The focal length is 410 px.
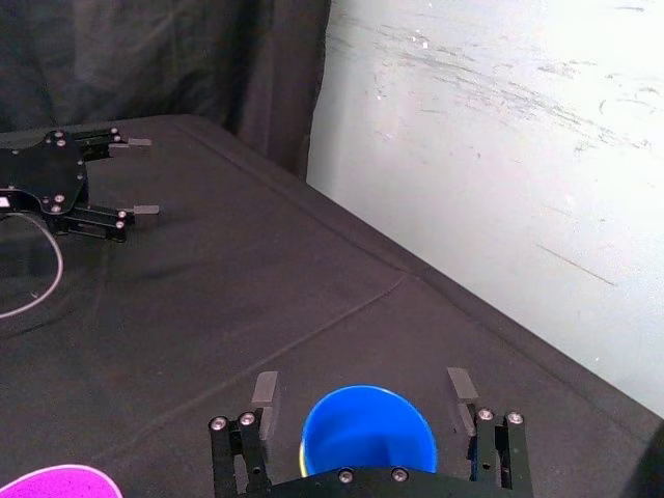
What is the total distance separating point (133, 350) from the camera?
33.1cm

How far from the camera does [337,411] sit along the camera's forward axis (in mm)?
229

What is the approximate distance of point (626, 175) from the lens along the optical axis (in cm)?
52.1

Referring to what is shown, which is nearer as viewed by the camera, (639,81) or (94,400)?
(94,400)

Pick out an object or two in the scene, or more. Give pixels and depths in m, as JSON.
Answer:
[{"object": "blue plastic tumbler", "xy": [368, 437], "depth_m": 0.238}]

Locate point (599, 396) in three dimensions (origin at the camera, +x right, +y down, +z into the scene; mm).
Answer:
(227, 122, 349)

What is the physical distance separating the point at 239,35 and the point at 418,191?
1.431ft

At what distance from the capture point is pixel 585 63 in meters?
0.520

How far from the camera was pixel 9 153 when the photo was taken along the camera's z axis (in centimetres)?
29.9

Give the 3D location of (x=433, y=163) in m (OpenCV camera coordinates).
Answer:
(0.178, -0.169, 0.747)

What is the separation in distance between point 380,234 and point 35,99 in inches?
23.11

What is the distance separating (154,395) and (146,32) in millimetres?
612

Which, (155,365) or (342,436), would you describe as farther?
(155,365)

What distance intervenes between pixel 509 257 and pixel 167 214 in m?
0.533

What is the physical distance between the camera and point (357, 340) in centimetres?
37.0

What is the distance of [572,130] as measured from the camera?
1.820ft

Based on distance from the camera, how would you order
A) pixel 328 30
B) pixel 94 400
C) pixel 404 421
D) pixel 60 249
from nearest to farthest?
pixel 404 421 < pixel 94 400 < pixel 60 249 < pixel 328 30

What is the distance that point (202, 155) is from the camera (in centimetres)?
64.6
